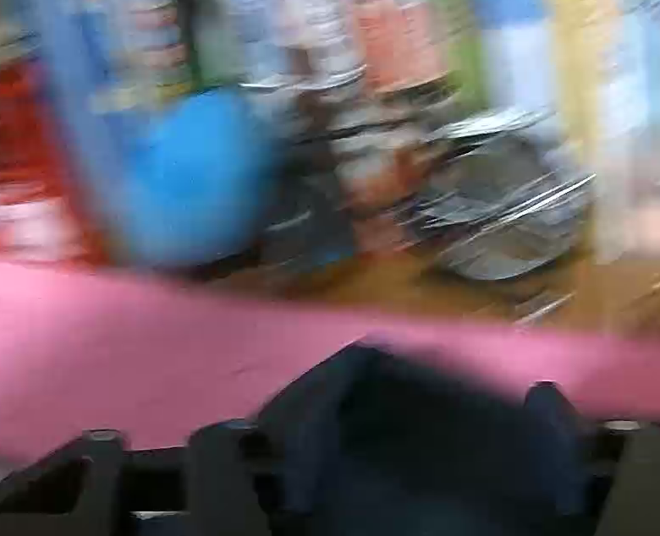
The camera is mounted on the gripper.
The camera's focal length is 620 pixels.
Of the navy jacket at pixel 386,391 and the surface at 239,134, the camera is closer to the navy jacket at pixel 386,391.
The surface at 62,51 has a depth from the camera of 0.301 meters.
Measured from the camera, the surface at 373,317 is 0.265 meters away.
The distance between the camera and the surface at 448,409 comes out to 0.174 meters.
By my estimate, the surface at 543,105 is 0.239 meters from the camera.
